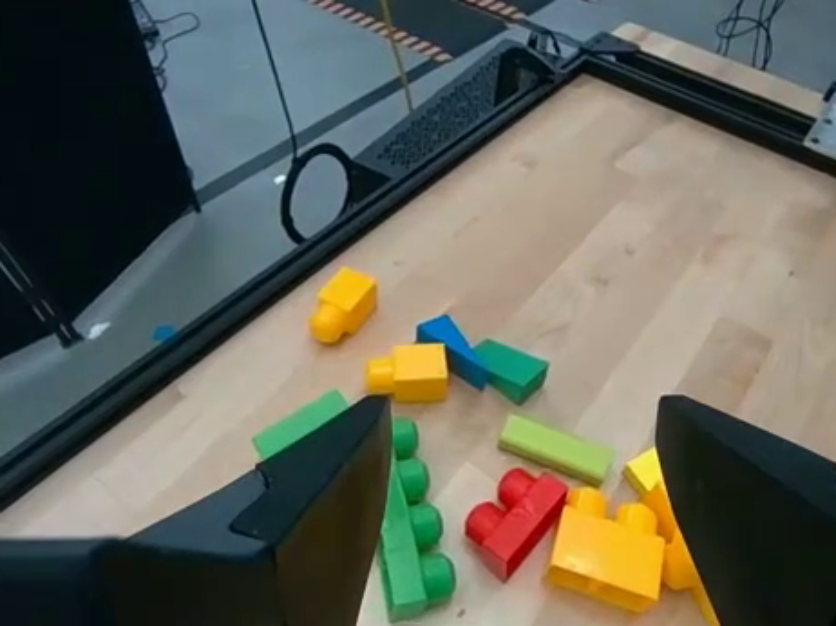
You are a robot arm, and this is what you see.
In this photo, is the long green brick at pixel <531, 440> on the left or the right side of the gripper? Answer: Right.
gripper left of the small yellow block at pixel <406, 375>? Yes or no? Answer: No.
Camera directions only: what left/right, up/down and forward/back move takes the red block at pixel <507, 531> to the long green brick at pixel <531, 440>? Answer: 2.0 cm to the right, 4.3 cm up and 5.6 cm forward.
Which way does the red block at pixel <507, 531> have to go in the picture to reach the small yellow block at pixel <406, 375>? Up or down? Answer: Up.
